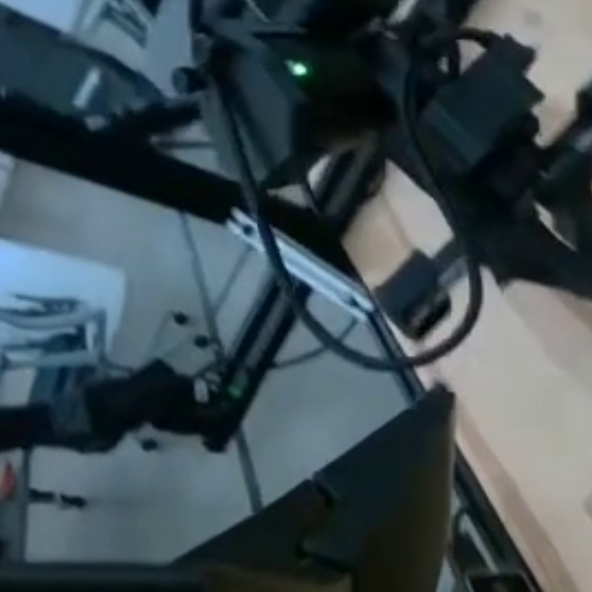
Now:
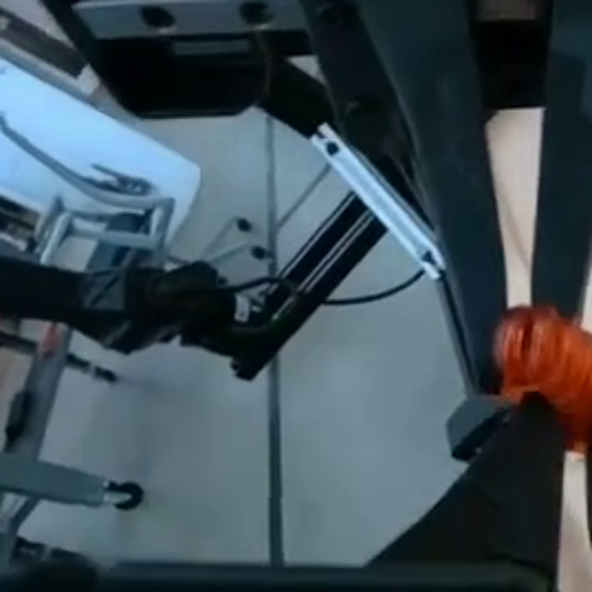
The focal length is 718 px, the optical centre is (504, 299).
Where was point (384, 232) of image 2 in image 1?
[310, 291]
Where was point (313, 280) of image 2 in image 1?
[257, 352]
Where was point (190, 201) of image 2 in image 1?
[121, 307]
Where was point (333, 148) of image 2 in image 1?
[249, 230]
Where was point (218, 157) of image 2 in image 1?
[140, 259]
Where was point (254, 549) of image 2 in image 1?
out of view
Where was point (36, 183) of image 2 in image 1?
out of view
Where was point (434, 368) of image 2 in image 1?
[397, 408]
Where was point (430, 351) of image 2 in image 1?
[389, 392]
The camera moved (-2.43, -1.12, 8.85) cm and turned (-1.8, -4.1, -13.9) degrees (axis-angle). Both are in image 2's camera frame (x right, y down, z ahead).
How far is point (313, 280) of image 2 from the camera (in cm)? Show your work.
In image 1: (257, 352)
Lens distortion: small
Without the rotation = (257, 352) rotated by (1.8, 4.1, 13.9) degrees = (310, 275)
Disparity in y = 275 - 280 = -5 px, too small to triangulate
Estimated depth ≈ 68.9 cm
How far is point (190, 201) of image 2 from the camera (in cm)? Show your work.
In image 1: (121, 307)
Lens distortion: small
Without the rotation = (121, 307) rotated by (1.8, 4.1, 13.9) degrees = (195, 202)
Disparity in x = 195 - 190 = 5 px, too small to triangulate
Estimated depth ≈ 361.5 cm
